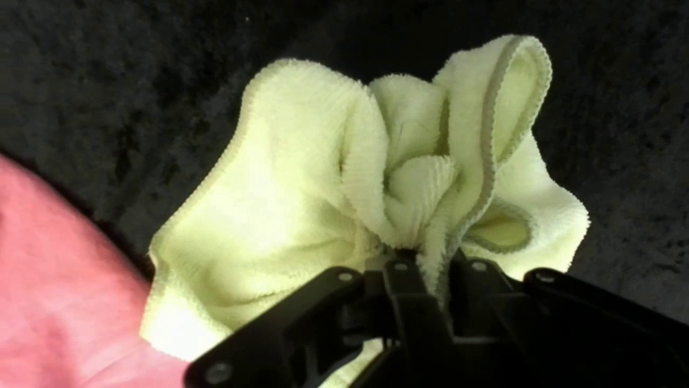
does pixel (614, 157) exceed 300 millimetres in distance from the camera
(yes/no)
no
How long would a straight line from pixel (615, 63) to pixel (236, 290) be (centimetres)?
19.6 centimetres or so.
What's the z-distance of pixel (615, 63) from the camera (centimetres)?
The depth is 18.3 centimetres.
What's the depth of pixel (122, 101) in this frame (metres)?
Looks like 0.176 metres.
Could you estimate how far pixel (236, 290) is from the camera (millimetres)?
Depth: 153 millimetres.
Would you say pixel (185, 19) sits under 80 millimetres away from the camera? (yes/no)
no
